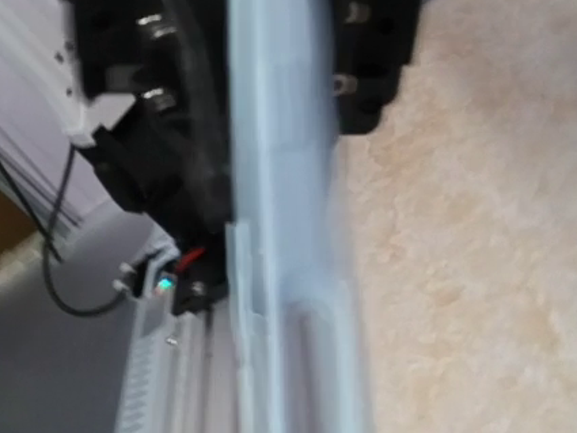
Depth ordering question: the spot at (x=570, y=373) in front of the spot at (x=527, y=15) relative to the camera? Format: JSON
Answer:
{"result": true}
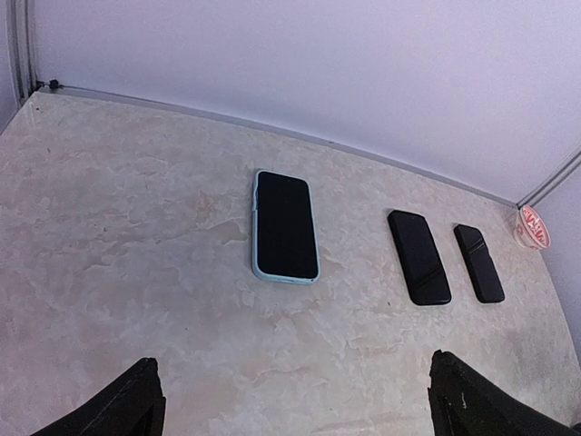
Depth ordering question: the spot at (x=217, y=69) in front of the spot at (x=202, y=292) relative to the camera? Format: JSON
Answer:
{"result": false}
